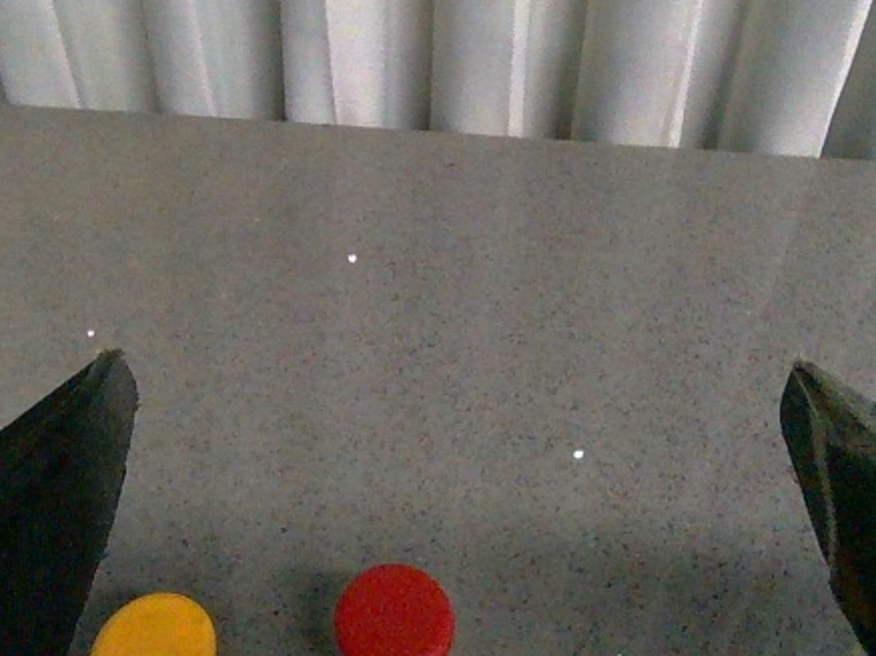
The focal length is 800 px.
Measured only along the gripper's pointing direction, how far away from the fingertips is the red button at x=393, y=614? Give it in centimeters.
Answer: 7.8 cm
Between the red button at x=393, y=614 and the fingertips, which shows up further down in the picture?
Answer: the red button at x=393, y=614
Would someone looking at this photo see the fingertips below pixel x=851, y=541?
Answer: no
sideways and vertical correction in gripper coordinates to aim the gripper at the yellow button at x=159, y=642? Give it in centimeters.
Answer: left by 7.7 cm; down by 17.1 cm
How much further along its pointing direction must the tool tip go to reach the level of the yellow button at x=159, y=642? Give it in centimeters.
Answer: 7.1 cm
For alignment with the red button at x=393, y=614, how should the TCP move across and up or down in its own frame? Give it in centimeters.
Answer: left by 0.4 cm; down by 16.7 cm
